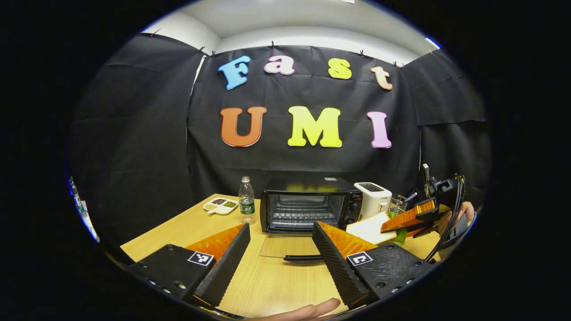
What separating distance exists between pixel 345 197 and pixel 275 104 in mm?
759

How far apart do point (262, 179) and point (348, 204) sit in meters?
0.596

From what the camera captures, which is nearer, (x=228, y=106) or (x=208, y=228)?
(x=208, y=228)

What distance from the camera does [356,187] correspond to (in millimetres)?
577

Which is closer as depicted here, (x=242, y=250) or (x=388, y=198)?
(x=242, y=250)

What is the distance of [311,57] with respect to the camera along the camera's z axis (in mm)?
793

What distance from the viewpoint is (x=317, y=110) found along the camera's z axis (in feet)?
2.819

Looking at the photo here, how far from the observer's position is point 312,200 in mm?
628

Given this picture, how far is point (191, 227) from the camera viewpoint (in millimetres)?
416

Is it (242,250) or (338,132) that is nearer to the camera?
(242,250)

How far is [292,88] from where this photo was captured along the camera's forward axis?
84.4 centimetres

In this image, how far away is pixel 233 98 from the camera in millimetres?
838

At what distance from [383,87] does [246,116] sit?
1077 mm

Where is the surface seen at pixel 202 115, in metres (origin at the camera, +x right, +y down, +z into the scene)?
(-0.565, -0.382, 0.819)

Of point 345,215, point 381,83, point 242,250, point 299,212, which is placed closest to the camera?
point 242,250

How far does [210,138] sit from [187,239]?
0.725m

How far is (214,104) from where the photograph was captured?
82.7 cm

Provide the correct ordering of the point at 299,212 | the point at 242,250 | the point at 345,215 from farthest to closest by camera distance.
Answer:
the point at 299,212
the point at 345,215
the point at 242,250

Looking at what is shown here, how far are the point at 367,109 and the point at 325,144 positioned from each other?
1.439 ft

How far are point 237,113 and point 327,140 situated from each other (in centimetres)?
61.6

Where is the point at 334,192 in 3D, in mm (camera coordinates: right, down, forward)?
(154, 101, 409)

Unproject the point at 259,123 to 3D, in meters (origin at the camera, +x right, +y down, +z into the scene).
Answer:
(-0.156, -0.293, 0.866)

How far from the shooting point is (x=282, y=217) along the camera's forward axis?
1.642 ft
